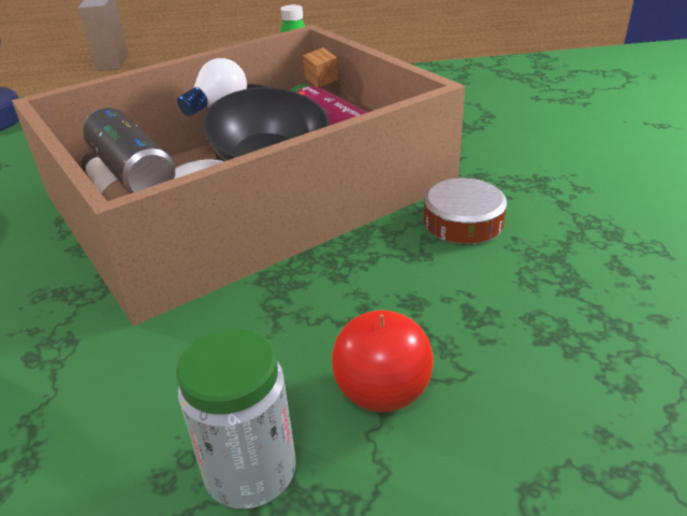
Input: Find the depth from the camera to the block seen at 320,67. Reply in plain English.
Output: About 79.0 cm from the camera.
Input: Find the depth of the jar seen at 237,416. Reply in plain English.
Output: About 35.9 cm from the camera.
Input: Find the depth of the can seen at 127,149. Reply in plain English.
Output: About 60.1 cm from the camera.
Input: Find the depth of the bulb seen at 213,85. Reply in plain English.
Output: About 72.1 cm from the camera.
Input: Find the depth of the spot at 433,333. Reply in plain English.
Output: About 54.0 cm from the camera.
